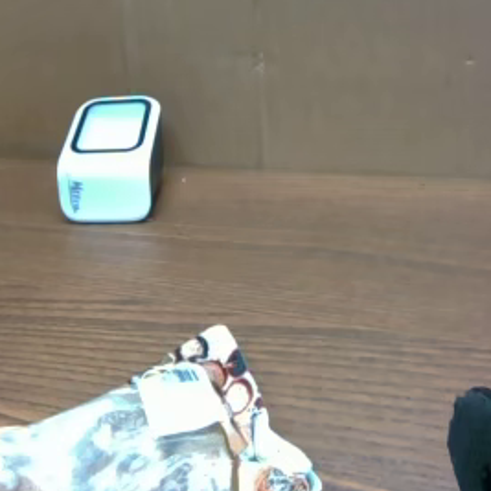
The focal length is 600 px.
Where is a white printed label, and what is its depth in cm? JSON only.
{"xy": [181, 399], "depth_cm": 30.9}
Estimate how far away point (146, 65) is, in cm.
65.1
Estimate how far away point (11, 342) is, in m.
0.42
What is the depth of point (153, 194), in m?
0.57
